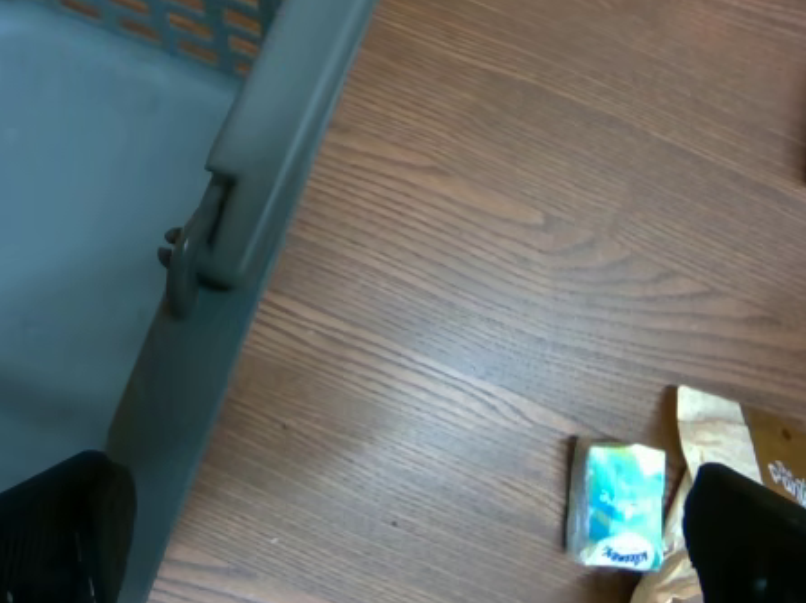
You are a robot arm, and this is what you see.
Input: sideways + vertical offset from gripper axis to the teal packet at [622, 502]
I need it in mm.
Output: Right: 132 mm, then down: 202 mm
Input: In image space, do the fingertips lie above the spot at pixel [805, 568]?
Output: Yes
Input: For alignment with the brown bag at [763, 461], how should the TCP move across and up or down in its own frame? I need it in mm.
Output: Right: 222 mm, then down: 185 mm
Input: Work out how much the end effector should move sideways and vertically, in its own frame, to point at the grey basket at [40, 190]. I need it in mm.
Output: Left: 212 mm, then down: 29 mm
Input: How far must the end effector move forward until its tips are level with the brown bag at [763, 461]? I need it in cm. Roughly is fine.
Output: Roughly 20 cm
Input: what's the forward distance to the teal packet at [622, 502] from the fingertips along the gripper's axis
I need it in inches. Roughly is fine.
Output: Roughly 7 in
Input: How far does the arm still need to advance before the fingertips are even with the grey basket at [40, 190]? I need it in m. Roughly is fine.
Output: Roughly 0.26 m
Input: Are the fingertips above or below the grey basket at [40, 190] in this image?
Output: Below
